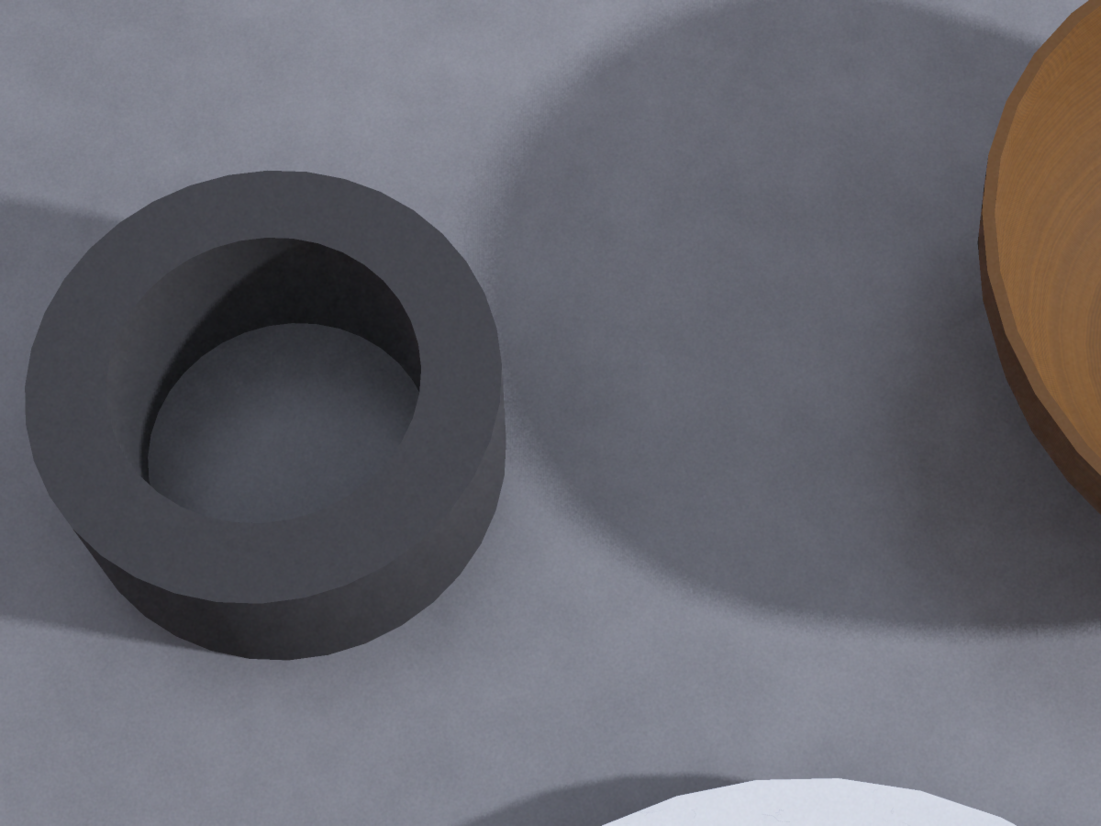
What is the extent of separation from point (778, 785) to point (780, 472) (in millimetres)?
89

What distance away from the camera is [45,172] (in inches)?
19.78

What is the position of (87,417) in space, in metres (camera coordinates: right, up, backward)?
(-0.111, -0.001, -0.420)

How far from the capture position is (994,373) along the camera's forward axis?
477mm

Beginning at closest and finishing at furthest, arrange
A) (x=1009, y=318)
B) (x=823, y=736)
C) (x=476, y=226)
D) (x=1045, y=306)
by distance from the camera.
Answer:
(x=1009, y=318) → (x=823, y=736) → (x=1045, y=306) → (x=476, y=226)

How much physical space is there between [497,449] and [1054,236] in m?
0.163

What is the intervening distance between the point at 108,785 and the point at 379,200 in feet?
0.525

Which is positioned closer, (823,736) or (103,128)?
(823,736)

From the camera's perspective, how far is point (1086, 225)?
47.9 centimetres

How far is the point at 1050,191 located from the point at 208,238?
0.727 feet

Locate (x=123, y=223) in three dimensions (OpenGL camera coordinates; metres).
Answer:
(-0.107, 0.048, -0.441)

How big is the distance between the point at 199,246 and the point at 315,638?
10.2 centimetres

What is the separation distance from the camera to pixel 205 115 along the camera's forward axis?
51.0 centimetres

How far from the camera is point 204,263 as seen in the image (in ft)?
1.450

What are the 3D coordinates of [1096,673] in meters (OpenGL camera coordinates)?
(0.138, -0.066, -0.444)

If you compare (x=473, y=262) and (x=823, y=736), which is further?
(x=473, y=262)

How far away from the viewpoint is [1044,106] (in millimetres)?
452

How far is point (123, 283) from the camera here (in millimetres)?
434

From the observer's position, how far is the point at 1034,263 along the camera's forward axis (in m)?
0.464

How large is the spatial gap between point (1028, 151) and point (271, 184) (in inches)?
7.68

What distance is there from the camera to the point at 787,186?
1.643 feet

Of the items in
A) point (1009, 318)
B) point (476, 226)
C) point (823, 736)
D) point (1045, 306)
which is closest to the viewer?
point (1009, 318)

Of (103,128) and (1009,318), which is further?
(103,128)
